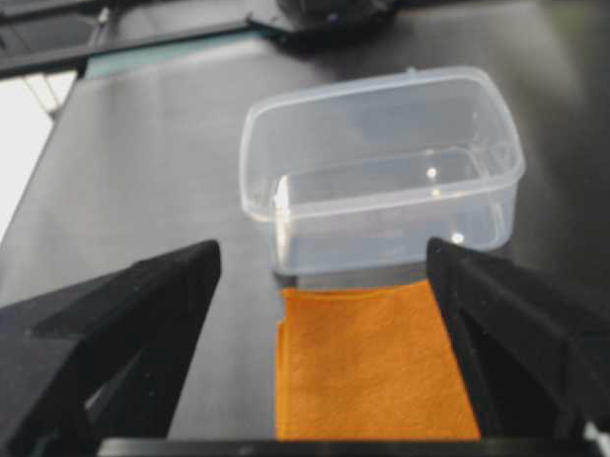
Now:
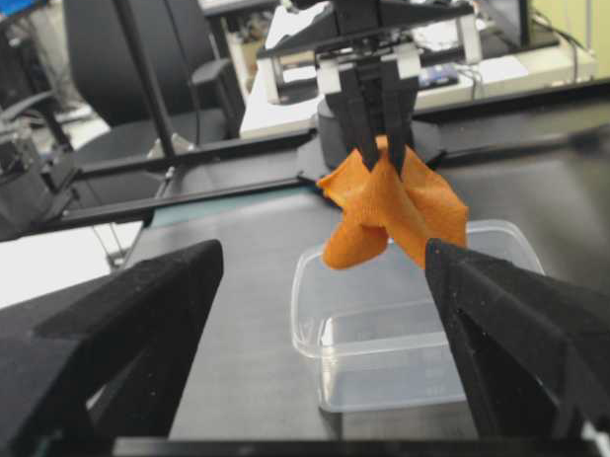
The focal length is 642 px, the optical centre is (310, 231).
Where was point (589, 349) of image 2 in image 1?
on the gripper
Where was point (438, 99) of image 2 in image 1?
out of view
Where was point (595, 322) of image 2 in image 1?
on the gripper
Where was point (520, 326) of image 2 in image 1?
on the gripper
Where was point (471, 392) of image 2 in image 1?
on the gripper
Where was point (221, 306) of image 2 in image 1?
[166, 165]
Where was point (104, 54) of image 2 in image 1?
out of view
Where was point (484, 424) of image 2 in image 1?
on the gripper
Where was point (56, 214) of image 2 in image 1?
out of view
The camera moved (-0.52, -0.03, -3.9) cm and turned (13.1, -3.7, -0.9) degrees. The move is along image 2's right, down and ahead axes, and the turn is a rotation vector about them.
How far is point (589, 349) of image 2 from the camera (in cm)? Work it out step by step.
Match in image 1: it moves with the camera, so can't triangulate
Estimated depth ≈ 8.2 cm
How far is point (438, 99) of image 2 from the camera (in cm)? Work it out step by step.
Match in image 1: out of view, so can't triangulate
Estimated depth ≈ 104.7 cm
